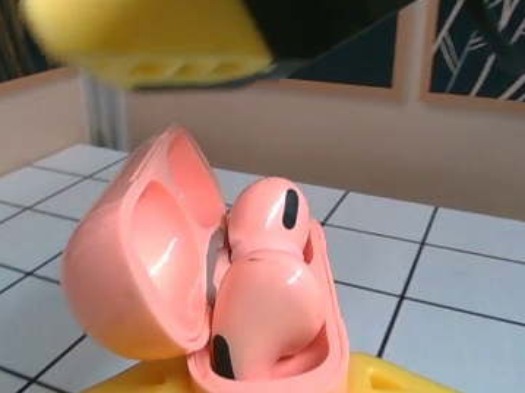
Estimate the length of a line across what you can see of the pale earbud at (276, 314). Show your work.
Physical span ≈ 1.4 cm
Opposite edges: (212, 314), (323, 314)
Apparent span = 323 - 212 = 111 px
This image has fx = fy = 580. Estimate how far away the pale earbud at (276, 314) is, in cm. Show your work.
Depth = focal length * physical span / apparent span = 580 * 1.4 / 111 = 7.3 cm
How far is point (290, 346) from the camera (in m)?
0.073
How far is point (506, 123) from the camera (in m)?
0.636
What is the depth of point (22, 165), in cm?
74.0
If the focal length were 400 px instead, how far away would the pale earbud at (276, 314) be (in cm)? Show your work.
Depth = focal length * physical span / apparent span = 400 * 1.4 / 111 = 5.0 cm
